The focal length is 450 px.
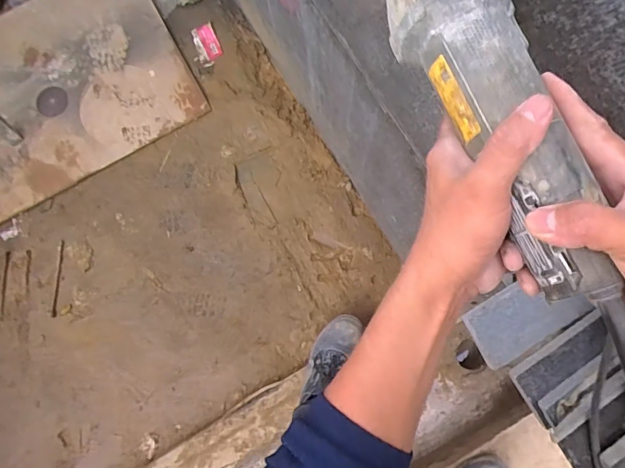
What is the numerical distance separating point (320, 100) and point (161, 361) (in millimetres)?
832

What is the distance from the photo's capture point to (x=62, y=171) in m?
1.392

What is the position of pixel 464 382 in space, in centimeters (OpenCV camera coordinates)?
(47.2, 46.1, 140.8)

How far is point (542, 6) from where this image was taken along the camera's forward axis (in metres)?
0.320

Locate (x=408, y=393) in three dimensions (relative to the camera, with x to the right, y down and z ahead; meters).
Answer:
(0.058, 0.097, 0.278)

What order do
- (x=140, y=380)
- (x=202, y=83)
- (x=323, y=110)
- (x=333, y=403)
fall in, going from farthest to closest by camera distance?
1. (x=202, y=83)
2. (x=140, y=380)
3. (x=323, y=110)
4. (x=333, y=403)

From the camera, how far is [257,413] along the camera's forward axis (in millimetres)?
1187

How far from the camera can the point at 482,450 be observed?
1.194m

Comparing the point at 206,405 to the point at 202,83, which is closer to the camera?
the point at 206,405

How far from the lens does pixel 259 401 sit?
3.917 ft

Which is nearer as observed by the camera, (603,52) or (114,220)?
(603,52)

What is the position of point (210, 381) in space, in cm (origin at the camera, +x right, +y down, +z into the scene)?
(-28.6, 41.4, 127.3)

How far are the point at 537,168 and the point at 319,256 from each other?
3.476ft

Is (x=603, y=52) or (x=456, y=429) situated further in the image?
(x=456, y=429)

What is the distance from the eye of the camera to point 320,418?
10.92 inches

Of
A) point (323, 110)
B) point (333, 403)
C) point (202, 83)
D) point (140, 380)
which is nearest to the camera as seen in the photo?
point (333, 403)

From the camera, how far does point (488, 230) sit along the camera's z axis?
0.853ft

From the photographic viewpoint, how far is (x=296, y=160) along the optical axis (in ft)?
4.403

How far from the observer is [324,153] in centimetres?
134.5

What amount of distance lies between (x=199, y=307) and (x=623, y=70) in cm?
118.0

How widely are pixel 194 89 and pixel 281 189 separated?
1.406ft

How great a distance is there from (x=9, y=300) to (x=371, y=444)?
145.2 cm

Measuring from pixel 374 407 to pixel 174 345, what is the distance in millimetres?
1109
